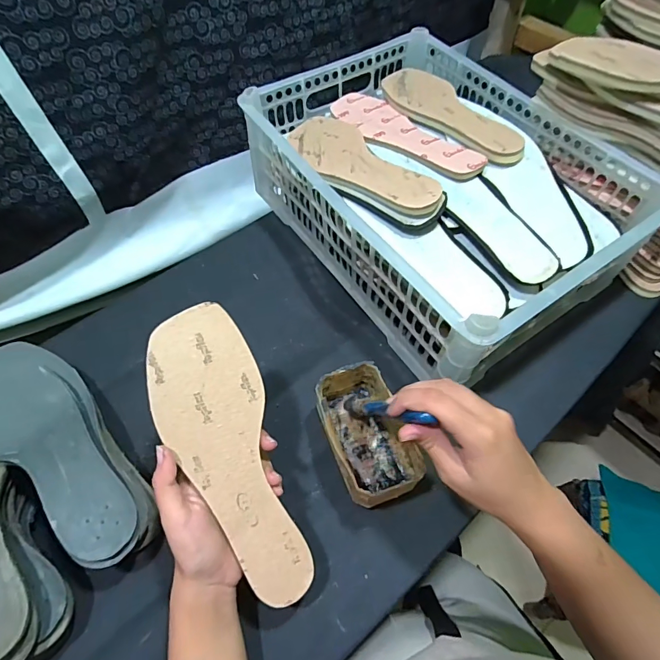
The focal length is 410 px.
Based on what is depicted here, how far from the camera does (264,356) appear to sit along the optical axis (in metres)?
0.510

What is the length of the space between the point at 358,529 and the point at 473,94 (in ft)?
1.903

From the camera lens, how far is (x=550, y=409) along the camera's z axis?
1.490 feet

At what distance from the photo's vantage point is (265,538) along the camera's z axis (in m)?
0.323

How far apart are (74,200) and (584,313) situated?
2.319 feet

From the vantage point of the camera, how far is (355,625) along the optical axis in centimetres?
36.1

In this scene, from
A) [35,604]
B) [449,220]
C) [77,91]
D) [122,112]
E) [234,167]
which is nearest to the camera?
[35,604]

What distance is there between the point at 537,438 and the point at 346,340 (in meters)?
0.238

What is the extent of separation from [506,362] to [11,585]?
0.504m

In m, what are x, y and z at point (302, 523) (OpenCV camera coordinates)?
(-0.027, 0.189, 0.400)

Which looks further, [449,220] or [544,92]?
[544,92]

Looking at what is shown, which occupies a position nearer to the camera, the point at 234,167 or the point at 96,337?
the point at 96,337

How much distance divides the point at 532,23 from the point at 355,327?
0.843 meters

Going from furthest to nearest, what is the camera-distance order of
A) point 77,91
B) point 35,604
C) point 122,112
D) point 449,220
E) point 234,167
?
point 234,167 → point 122,112 → point 77,91 → point 449,220 → point 35,604

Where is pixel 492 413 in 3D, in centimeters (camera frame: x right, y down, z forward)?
(11.1, 5.7, 28.1)

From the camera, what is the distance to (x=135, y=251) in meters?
0.730

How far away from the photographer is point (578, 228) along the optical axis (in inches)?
17.74

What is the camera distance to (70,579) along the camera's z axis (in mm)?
368

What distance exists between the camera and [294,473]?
1.389 ft

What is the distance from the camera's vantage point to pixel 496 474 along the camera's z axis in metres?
0.268

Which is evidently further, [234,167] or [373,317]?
[234,167]

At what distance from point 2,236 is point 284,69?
1.581 ft

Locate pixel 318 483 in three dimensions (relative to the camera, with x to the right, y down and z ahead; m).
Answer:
(-0.012, 0.157, 0.421)
